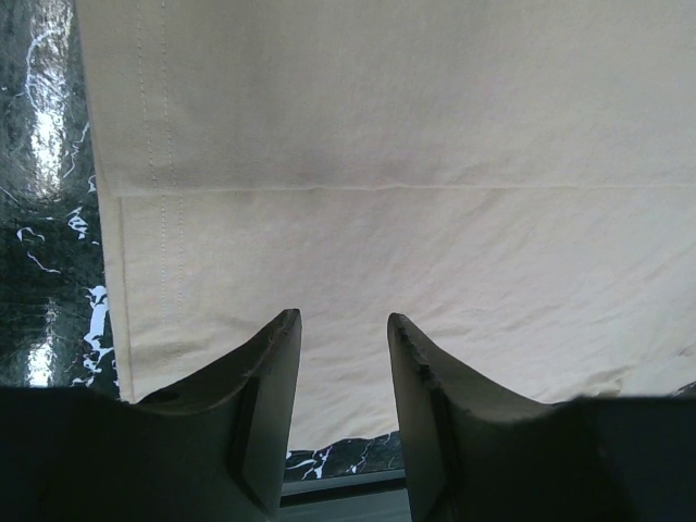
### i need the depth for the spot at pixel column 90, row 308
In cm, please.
18 cm

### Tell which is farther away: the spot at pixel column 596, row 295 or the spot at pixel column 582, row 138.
the spot at pixel column 596, row 295

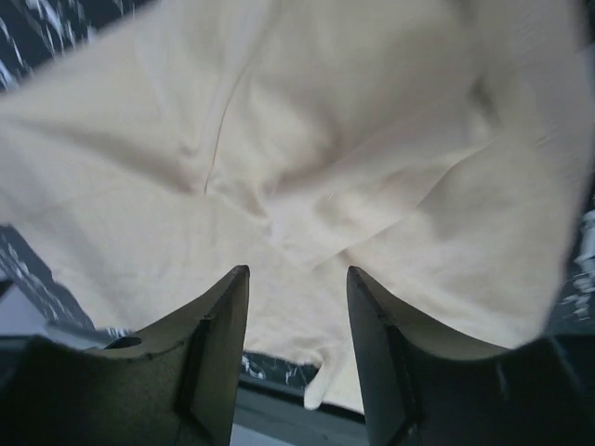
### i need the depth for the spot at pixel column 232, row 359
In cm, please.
11 cm

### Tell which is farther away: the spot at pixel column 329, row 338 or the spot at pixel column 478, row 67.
the spot at pixel column 329, row 338

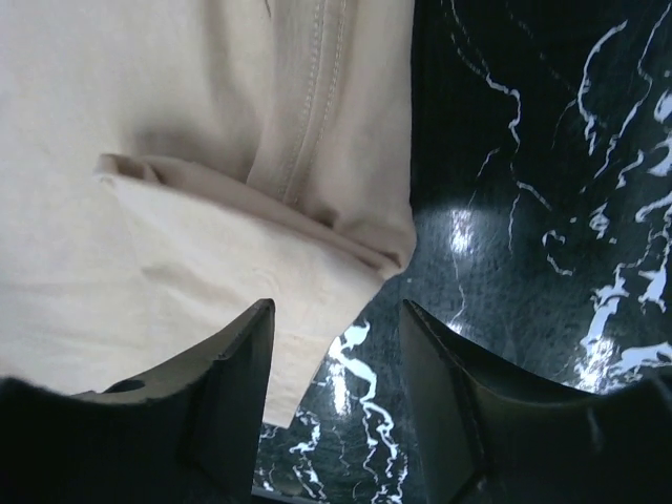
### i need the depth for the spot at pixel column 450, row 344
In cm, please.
10 cm

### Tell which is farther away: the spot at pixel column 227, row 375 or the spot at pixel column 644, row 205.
the spot at pixel column 644, row 205

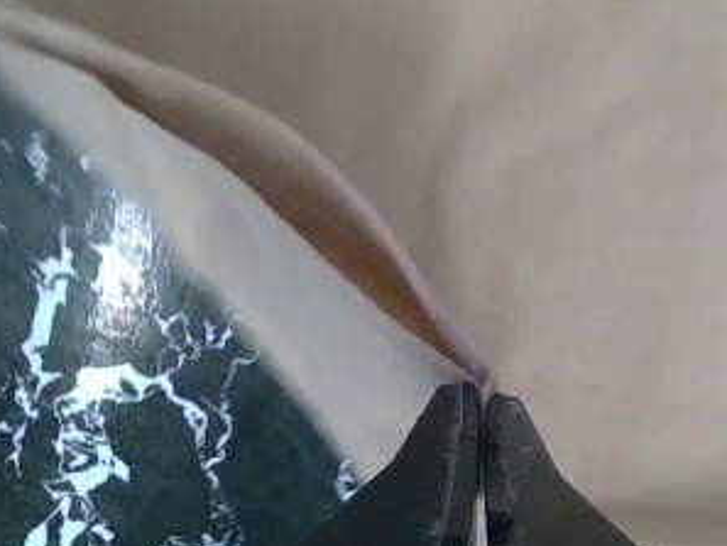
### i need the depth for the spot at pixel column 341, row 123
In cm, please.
28 cm

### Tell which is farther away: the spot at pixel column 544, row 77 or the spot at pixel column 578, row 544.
the spot at pixel column 544, row 77

